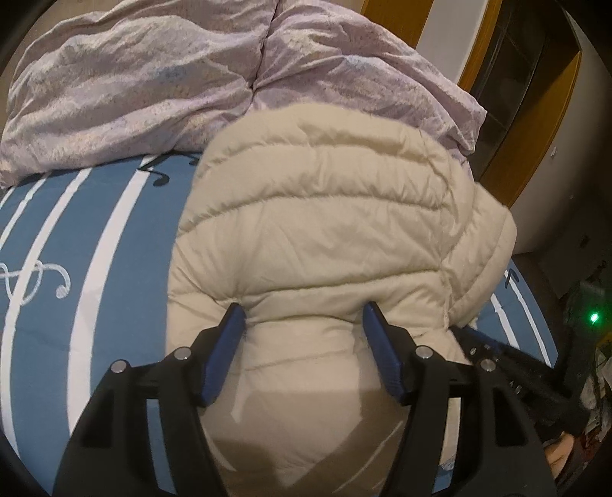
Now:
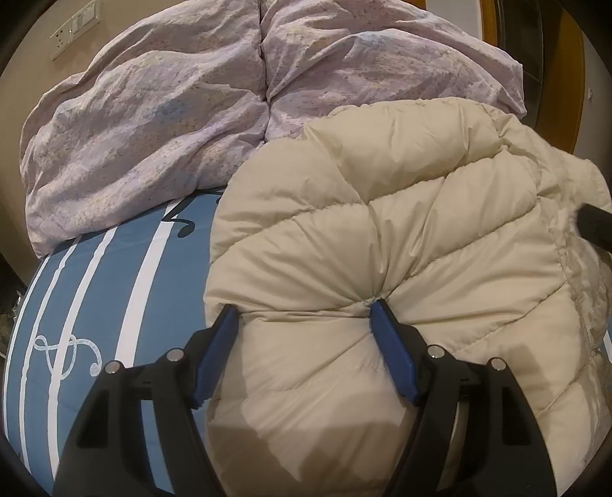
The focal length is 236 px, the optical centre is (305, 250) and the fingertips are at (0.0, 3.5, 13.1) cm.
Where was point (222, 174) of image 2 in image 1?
[199, 141]
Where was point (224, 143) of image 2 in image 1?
[209, 116]
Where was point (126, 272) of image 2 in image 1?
[100, 208]
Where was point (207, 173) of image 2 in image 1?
[187, 137]
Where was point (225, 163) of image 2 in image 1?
[205, 132]
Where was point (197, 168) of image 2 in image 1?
[180, 130]
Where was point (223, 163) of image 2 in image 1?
[203, 132]
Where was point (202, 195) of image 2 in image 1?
[176, 156]
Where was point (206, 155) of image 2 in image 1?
[191, 121]
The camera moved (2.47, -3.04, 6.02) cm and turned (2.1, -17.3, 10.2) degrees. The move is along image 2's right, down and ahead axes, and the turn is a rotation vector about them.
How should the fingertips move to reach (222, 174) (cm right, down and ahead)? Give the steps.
Match in image 1: (199, 141)
Lens distortion: too large to triangulate
Depth: about 30.5 cm
Right of the camera: about -11.7 cm
Down from the camera: about -10.7 cm
Offset = (right, down, depth) - fingertips = (-11.7, -10.7, 30.5) - (0.0, 3.5, 13.1) = (-11.7, -14.2, 17.4) cm
Would the fingertips close on that exact spot? no
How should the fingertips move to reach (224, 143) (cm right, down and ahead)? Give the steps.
Match in image 1: (209, 116)
Lens distortion: too large to triangulate
Depth: about 28.9 cm
Right of the camera: about -11.1 cm
Down from the camera: about -14.7 cm
Offset = (right, down, depth) - fingertips = (-11.1, -14.7, 28.9) - (0.0, 3.5, 13.1) = (-11.1, -18.2, 15.8) cm
Would the fingertips close on that exact spot? no
